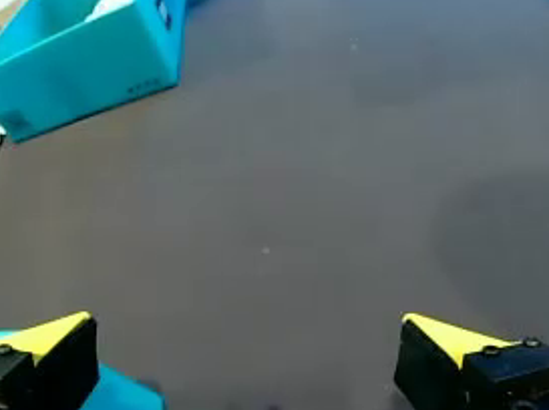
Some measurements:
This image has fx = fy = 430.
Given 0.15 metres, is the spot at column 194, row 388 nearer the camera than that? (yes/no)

no

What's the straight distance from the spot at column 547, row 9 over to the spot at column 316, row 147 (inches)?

I'd say 16.4 inches.

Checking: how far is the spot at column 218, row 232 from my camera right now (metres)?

About 0.395 metres.

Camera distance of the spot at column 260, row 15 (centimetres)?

That's 62.8 centimetres.

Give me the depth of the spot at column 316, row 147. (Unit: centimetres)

42.8 centimetres, roughly.

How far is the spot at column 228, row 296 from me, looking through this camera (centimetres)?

Roughly 35.2 centimetres.

